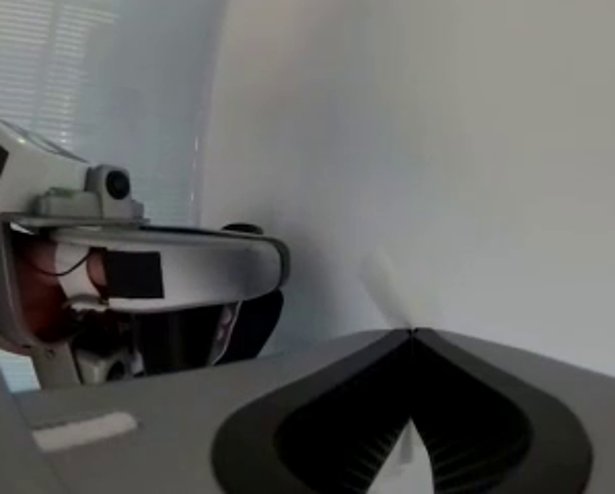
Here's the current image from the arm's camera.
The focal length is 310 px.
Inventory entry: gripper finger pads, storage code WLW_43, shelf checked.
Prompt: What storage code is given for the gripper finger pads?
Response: WLW_43

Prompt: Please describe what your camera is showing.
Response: My black gripper is over a grey surface in front of a pale wall, with a grey and black robotic device on the left and blinds behind it.

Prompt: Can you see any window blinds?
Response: Yes, there are blinds at the upper left.

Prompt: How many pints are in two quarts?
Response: Four pints

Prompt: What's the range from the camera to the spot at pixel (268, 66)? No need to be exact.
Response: about 1084 millimeters

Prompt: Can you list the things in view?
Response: Gripper fingers, another robot arm, grey surface, pale wall, window blinds

